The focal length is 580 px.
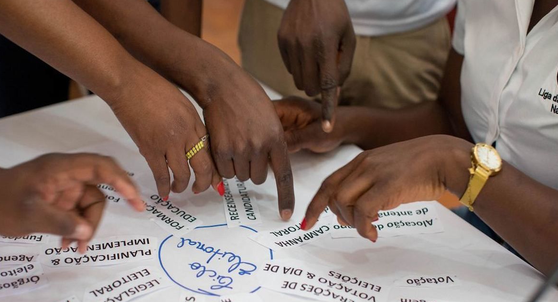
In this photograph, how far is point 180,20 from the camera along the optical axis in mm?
1274

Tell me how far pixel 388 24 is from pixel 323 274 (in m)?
0.66

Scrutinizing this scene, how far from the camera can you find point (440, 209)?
93 centimetres

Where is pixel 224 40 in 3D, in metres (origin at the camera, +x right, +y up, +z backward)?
(-0.30, 0.61, -3.23)

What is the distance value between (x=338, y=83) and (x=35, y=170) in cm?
58

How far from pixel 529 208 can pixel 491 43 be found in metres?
0.32

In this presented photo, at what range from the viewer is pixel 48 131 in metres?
1.08

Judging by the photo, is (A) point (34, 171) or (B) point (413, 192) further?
(B) point (413, 192)

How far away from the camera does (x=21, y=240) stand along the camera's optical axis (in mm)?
792

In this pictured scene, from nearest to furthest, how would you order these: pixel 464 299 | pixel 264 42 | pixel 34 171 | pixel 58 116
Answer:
pixel 34 171, pixel 464 299, pixel 58 116, pixel 264 42

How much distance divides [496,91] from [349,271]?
40 centimetres

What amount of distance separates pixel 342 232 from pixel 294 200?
92 mm

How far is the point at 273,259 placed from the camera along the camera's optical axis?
0.80 m

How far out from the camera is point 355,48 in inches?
46.0

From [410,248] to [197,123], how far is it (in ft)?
1.19

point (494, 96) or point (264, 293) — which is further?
point (494, 96)

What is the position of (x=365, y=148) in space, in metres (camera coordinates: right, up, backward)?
(0.17, 0.00, -1.13)

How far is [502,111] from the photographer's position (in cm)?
94

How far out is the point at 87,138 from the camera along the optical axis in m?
1.07

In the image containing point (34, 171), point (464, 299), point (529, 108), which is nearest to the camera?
point (34, 171)

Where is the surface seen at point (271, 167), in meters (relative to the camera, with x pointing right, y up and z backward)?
(-0.01, -0.03, -0.93)

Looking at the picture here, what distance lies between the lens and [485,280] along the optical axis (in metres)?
0.78

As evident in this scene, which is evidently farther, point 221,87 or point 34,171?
point 221,87
